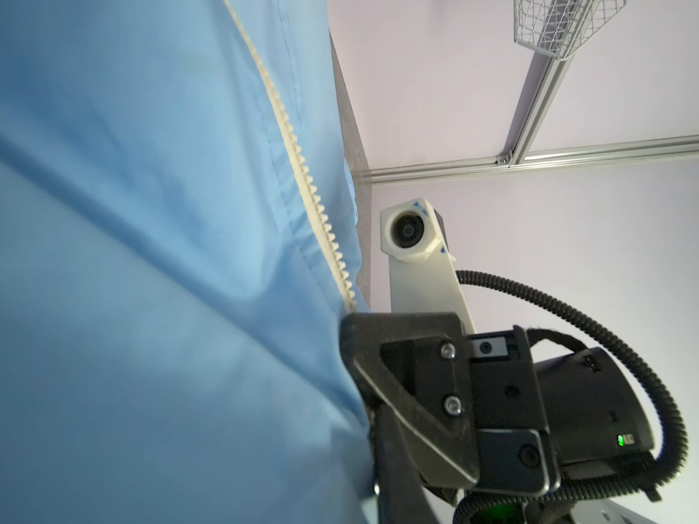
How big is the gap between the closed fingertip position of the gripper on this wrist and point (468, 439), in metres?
0.057

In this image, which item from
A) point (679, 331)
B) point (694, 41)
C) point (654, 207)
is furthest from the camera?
point (654, 207)

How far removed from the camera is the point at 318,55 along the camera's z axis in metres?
0.156

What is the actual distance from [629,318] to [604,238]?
0.181 meters

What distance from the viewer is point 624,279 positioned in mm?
672

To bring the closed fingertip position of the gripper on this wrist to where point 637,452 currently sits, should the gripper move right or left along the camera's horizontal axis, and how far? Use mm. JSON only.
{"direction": "right", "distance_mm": 137}

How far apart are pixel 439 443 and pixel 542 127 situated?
771 millimetres

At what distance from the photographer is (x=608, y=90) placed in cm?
56.0

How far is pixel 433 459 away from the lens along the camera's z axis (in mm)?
111

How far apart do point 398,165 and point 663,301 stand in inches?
27.25

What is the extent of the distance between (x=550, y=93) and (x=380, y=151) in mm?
379

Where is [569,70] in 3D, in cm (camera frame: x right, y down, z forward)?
(40.4, -32.9, 52.2)

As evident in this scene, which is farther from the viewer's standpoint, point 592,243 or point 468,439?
point 592,243

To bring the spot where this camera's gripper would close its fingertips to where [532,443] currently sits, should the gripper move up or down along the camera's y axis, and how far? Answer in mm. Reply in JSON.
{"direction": "down", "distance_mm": 20}

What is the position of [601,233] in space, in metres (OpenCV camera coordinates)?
(0.622, -0.066, 0.704)

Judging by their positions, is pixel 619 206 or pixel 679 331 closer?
pixel 679 331

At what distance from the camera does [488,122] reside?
67.7 cm

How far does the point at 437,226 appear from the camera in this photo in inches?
7.12

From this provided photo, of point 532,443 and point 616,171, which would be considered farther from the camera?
point 616,171

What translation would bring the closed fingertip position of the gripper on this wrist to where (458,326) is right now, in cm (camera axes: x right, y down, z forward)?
(5.1, -2.0, 4.7)

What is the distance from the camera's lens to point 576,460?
14.5cm

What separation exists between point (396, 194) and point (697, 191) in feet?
2.364

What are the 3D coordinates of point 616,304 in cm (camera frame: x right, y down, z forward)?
(62.1, 9.2, 66.4)

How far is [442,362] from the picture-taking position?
0.431 feet

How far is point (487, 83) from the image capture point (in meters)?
0.582

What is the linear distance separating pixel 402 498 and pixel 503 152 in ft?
2.874

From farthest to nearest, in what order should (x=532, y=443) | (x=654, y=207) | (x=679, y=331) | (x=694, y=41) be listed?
(x=654, y=207) > (x=679, y=331) > (x=694, y=41) > (x=532, y=443)
